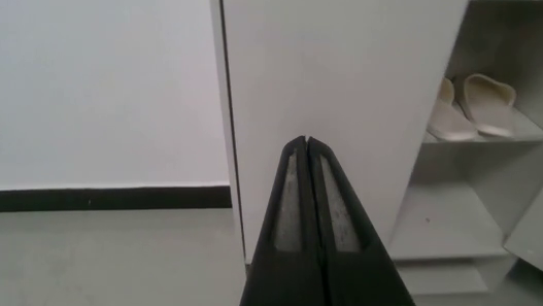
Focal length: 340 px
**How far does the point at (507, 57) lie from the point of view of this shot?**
Roughly 0.578m.

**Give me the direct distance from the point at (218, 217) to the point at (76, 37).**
Roughly 0.454m.

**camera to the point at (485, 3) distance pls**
Maybe 0.559m.

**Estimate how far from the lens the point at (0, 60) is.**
Roughly 0.599m from the viewpoint.

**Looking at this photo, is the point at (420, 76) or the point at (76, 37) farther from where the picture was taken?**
My answer is the point at (76, 37).

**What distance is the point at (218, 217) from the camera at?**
Roughly 0.791m.

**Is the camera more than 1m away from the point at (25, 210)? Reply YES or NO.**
NO.

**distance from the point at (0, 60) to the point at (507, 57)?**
It comes to 0.878m.

